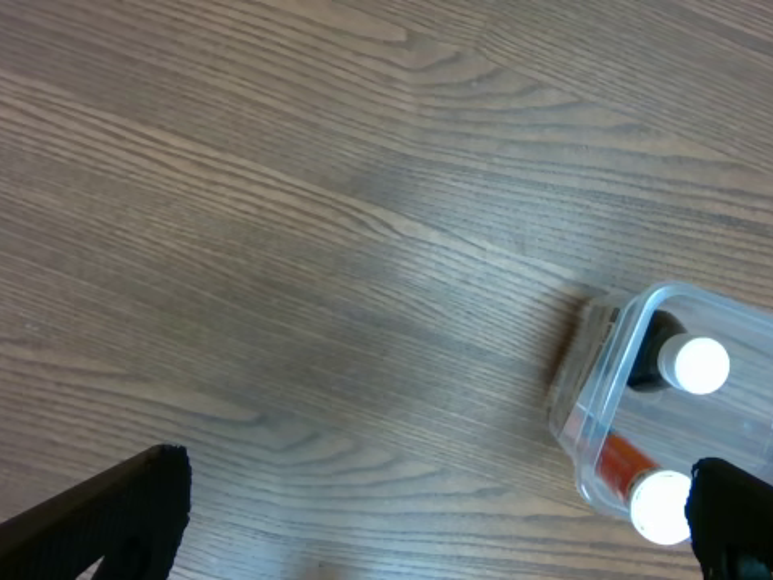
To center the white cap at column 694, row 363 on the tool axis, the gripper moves 131 mm right and 77 mm down.
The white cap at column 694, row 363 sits 215 mm from the gripper's fingertips.
